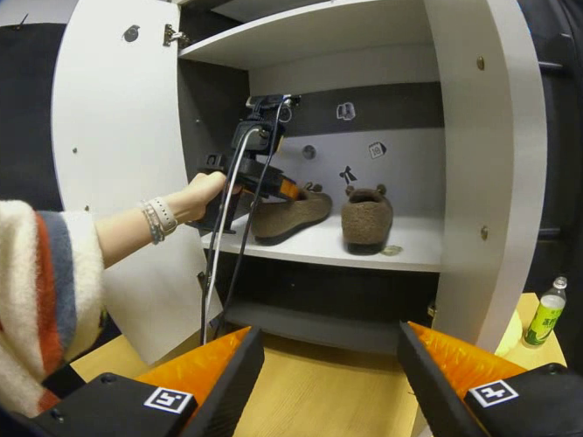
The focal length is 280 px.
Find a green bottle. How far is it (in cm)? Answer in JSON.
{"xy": [550, 308], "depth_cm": 39.1}
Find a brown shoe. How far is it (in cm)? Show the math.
Pixel: (367, 210)
Endpoints: (342, 219), (392, 219)
Apparent size = 392 - 342 = 50 px
Physical size ≈ 8.2 cm
Depth = focal length · physical size / apparent size = 280 · 8.2 / 50 = 45.9 cm
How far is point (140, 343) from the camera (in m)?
0.360
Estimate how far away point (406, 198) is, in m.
0.646
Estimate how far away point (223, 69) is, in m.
0.592
